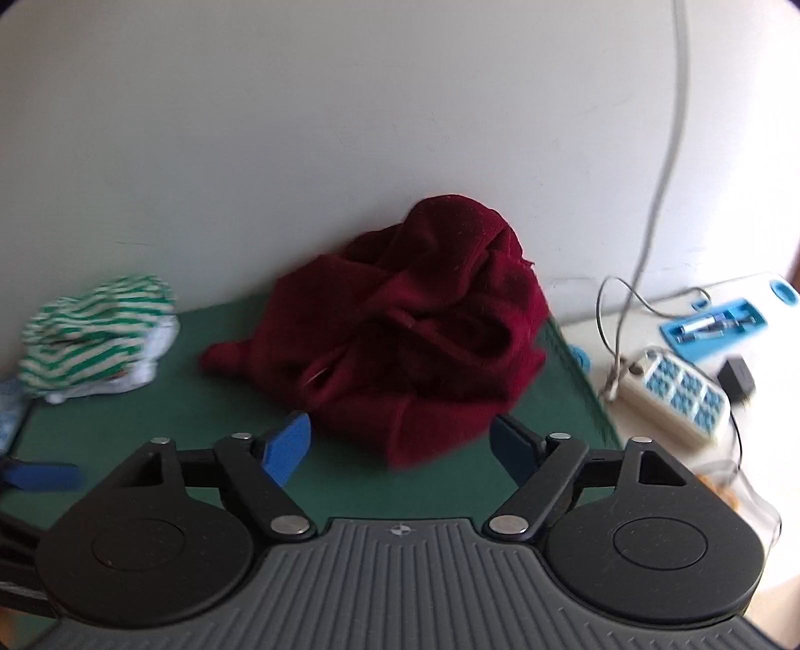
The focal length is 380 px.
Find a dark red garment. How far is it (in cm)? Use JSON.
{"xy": [401, 337], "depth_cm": 28.1}
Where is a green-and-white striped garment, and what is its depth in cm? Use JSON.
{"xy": [90, 337], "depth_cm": 28.1}
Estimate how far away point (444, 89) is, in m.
0.360
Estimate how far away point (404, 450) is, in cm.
24.9
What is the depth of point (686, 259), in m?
0.577
